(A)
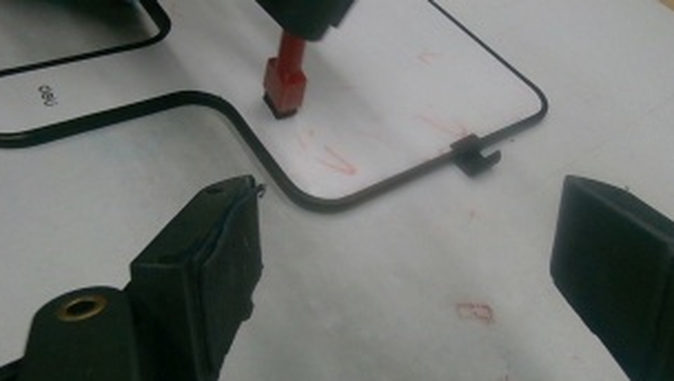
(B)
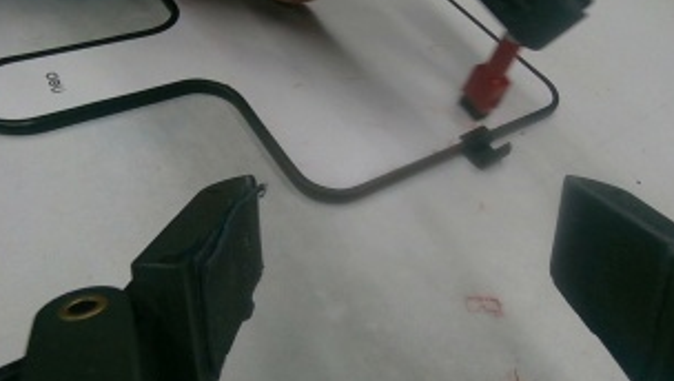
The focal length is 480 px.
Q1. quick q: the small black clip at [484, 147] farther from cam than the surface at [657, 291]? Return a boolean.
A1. true

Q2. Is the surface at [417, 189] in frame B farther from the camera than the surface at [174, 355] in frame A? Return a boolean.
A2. true

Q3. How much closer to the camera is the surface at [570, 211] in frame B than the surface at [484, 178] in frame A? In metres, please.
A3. 0.12 m

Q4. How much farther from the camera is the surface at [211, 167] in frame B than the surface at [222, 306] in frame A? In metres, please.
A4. 0.11 m

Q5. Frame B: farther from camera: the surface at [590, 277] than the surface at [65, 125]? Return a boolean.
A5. false

